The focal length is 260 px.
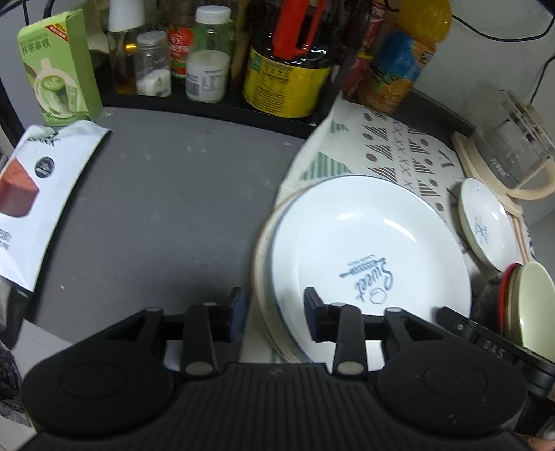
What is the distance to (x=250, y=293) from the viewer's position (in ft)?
0.739

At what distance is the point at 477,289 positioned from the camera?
0.284 m

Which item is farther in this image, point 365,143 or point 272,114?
point 365,143

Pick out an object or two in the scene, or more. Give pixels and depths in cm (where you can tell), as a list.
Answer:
- green carton (58,69)
- white packet (34,201)
- grey counter (166,208): 24.5 cm
- brown-rimmed plate (261,277): 19.5 cm

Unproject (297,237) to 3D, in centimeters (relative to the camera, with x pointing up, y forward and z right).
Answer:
(-0.5, 20.7, 1.7)

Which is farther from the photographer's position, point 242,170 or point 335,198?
point 242,170

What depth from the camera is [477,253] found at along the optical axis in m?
0.290

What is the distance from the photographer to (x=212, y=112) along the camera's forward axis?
302 millimetres

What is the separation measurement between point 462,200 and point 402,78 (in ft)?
0.693

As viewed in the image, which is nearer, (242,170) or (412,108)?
(242,170)

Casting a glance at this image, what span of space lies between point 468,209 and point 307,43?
13.86 inches

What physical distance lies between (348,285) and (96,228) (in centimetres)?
24.9

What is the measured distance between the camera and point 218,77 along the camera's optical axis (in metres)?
0.274

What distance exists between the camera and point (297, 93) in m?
0.266

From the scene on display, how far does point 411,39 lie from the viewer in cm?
26.0

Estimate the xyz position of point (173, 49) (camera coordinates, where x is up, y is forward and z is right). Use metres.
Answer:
(0.244, 0.262, -0.135)

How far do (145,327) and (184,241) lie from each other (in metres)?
0.165

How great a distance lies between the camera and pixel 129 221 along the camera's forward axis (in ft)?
0.753
